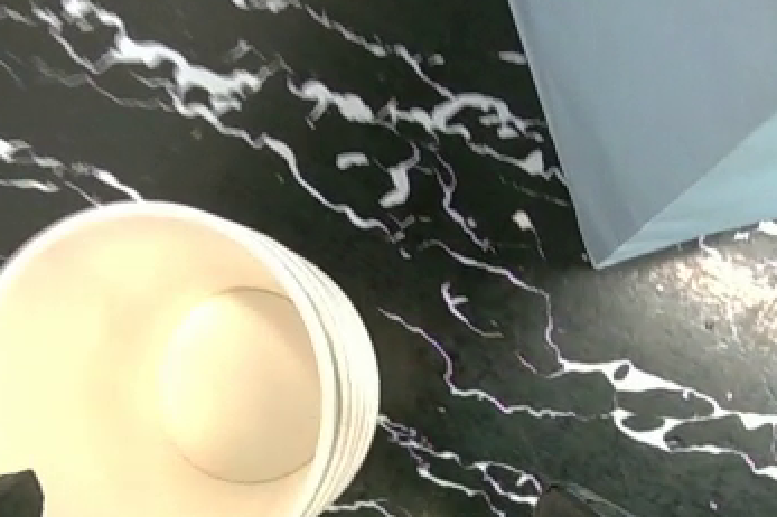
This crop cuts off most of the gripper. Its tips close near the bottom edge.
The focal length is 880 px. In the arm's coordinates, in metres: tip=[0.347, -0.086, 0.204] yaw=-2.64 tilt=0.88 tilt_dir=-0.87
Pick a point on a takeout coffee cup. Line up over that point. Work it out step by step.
Takeout coffee cup: at (166, 361)
Going straight down, the gripper lands at: (332, 481)
Error right in the image: about -0.069 m
Error up in the image: about 0.028 m
Image right, in the arm's axes = (cos(yaw), sin(yaw)) = (cos(-2.64), sin(-2.64)) = (-0.877, -0.481)
Image up, in the arm's axes = (-sin(yaw), cos(yaw)) = (0.481, -0.877)
Move = error right * image right + error up * image up = -0.069 * (-0.877, -0.481) + 0.028 * (0.481, -0.877) = (0.074, 0.009) m
Target = tip + move = (0.347, -0.086) + (0.074, 0.009) = (0.421, -0.077) m
Length of the move = sqrt(0.074^2 + 0.009^2) = 0.075 m
Lined up to begin with (within 0.02 m)? 0.075 >= 0.02, so no
